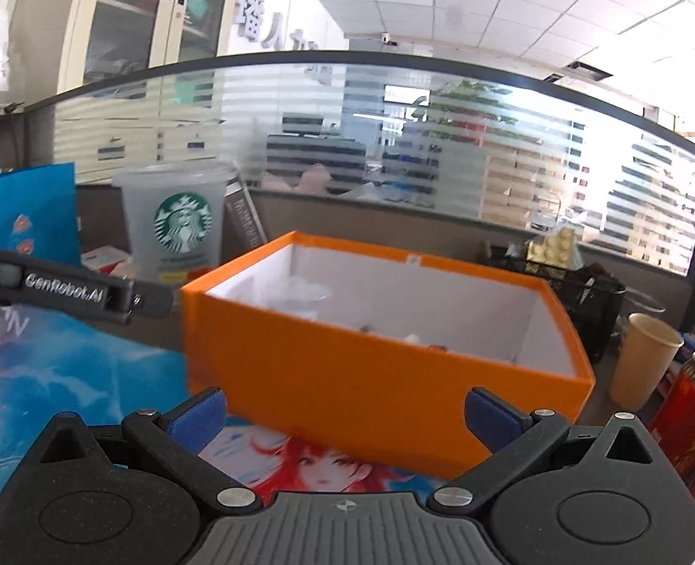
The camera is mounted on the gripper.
The depth of the spot at pixel (485, 78) is 43 cm.
When the spot at pixel (174, 486) and the spot at pixel (611, 118) are compared by camera distance, the farther is the spot at pixel (611, 118).
Along the camera's viewing axis, the spot at pixel (116, 204) is 61 cm out.
The distance from the camera to the spot at pixel (247, 51) is 211 cm.
From the lens, the spot at pixel (613, 392) is about 33 cm away.
